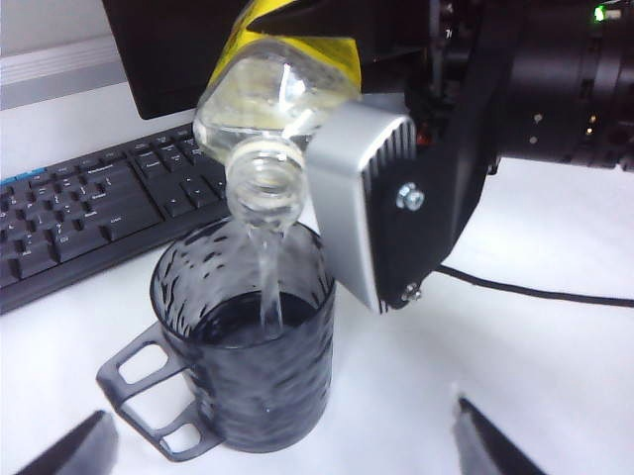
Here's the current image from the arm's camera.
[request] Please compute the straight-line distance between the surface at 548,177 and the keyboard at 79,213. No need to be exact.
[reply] Around 38cm, point to point.
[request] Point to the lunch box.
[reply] I can't spot any lunch box.
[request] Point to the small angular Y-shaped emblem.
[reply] This image doesn't seem to have a small angular Y-shaped emblem in it.
